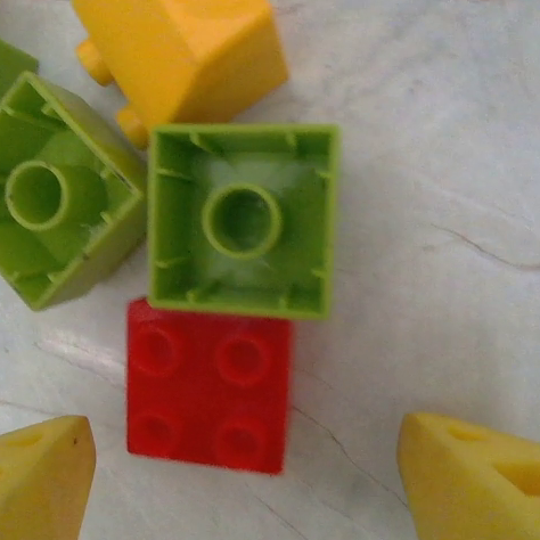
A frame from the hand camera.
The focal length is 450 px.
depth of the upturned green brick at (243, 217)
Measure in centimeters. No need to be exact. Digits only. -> 8
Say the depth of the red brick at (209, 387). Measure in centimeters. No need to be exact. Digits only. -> 8
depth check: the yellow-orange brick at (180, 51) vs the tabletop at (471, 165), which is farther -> tabletop
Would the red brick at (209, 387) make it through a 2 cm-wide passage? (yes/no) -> No
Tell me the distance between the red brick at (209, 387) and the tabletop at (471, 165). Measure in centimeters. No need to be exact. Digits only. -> 7
